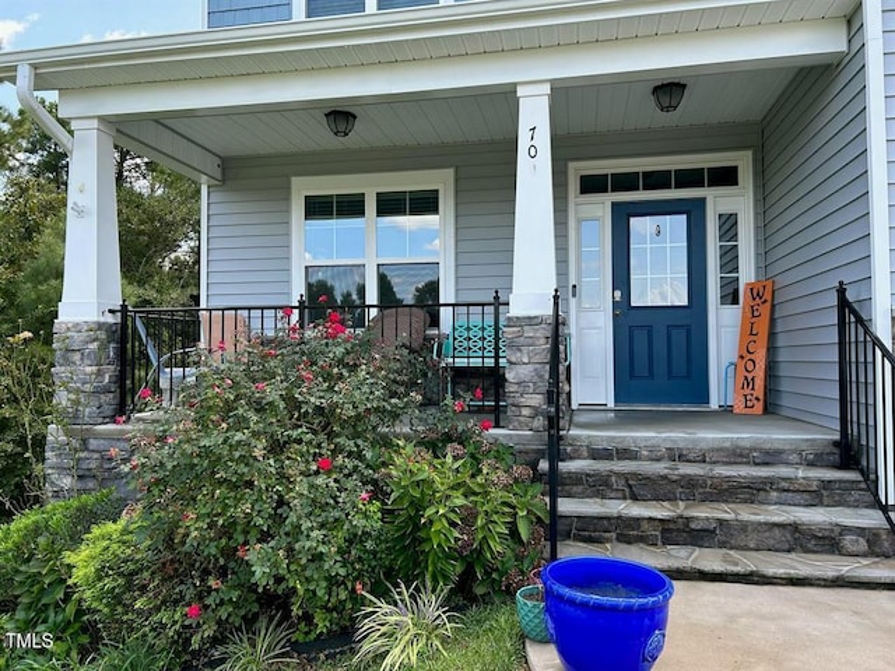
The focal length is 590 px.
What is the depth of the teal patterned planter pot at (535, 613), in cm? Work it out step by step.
Endpoints: (527, 585), (536, 642)
Real size ≈ 22.9 cm
Size in the image = √((536 − 527)² + (642 − 585)²) = 58 px
Distance = focal length × real size / size in the image = 590 × 22.9 / 58 = 232.9 cm
